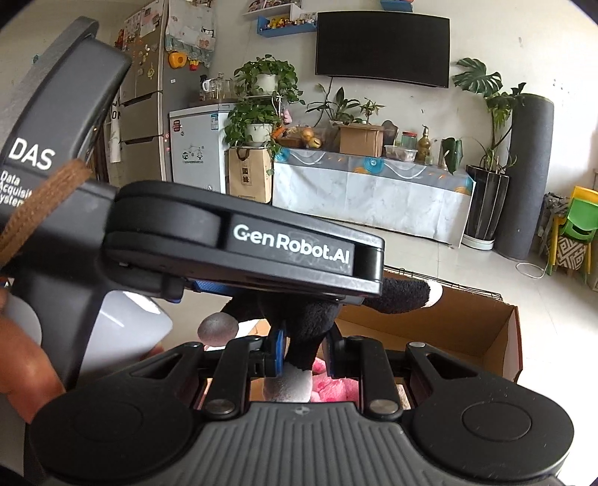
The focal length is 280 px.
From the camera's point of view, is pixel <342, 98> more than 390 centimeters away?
no
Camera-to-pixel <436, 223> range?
142 centimeters
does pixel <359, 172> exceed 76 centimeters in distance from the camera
yes
